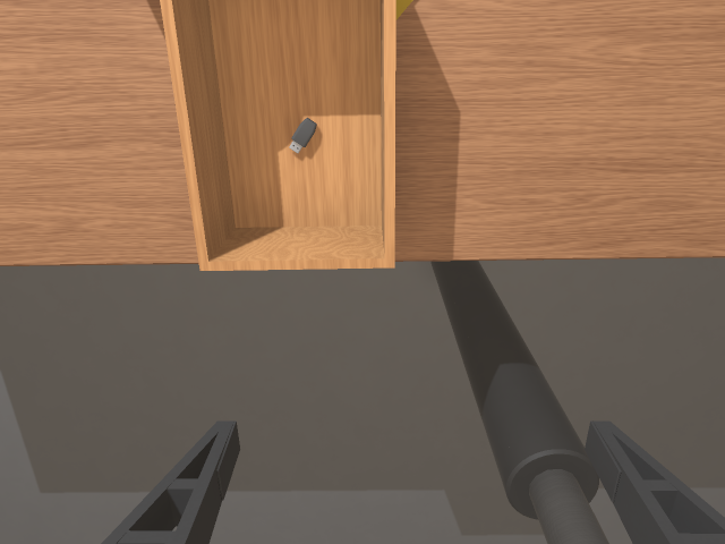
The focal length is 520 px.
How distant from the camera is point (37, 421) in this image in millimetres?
1246

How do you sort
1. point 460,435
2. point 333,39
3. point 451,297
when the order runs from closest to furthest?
point 333,39 → point 451,297 → point 460,435

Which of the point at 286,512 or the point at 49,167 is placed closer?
the point at 49,167

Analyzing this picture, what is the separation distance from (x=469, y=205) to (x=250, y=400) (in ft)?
3.101

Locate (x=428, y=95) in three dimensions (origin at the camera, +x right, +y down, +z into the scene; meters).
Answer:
(0.050, -0.132, 0.387)

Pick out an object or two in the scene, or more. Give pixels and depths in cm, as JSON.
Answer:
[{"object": "plug", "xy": [303, 135], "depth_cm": 38.5}, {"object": "bin", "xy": [256, 115], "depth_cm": 38.8}]

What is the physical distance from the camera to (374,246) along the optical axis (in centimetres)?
37.1

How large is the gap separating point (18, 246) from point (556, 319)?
100.9 cm

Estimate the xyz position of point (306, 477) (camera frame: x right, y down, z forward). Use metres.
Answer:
(-0.142, 0.520, 1.308)

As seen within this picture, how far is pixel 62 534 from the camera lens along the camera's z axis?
1386 millimetres

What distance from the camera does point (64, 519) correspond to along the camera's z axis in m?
1.366

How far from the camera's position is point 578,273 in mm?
1095

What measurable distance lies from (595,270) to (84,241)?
979 mm

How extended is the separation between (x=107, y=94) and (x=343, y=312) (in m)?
0.791

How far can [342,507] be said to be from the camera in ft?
4.410

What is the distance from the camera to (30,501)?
1343mm

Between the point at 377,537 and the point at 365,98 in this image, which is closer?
the point at 365,98

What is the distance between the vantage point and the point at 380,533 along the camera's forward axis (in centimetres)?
137.8
